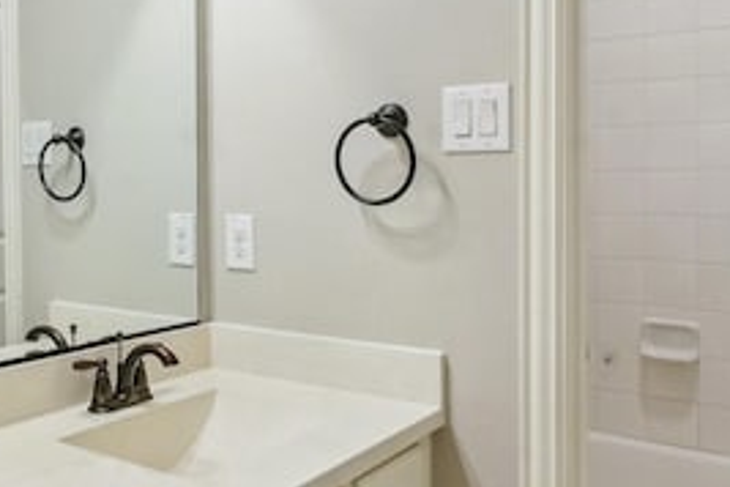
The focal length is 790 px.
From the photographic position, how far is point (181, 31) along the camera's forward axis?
5.64 feet

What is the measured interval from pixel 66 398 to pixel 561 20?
1.10m

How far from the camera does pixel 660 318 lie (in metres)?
2.94

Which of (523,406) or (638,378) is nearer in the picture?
(523,406)

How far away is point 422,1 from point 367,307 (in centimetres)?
60

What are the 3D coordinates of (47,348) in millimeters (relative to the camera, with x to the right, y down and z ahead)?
(-598, 202, 1410)

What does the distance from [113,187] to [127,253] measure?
0.48 feet

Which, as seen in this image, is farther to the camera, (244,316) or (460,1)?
(244,316)

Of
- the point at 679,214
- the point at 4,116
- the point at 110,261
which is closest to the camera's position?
the point at 4,116

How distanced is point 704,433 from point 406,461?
1.73 meters

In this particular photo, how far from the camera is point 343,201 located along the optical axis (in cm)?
163

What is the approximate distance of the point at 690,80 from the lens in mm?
2845

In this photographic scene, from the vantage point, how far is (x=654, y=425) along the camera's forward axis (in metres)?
2.93

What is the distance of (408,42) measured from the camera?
1.54 m

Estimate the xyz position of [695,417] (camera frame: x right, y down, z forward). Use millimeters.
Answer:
(1003, 544, 2889)

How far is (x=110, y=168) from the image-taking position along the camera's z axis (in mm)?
1604

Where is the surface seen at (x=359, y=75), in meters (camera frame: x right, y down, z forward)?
(-0.02, -0.33, 1.59)

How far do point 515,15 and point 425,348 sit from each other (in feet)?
2.05

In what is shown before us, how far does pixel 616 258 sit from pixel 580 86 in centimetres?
163

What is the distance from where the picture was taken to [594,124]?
9.89ft

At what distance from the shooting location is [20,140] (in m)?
1.39

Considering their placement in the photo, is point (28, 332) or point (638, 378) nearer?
point (28, 332)

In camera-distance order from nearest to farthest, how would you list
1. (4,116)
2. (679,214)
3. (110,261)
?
(4,116) → (110,261) → (679,214)
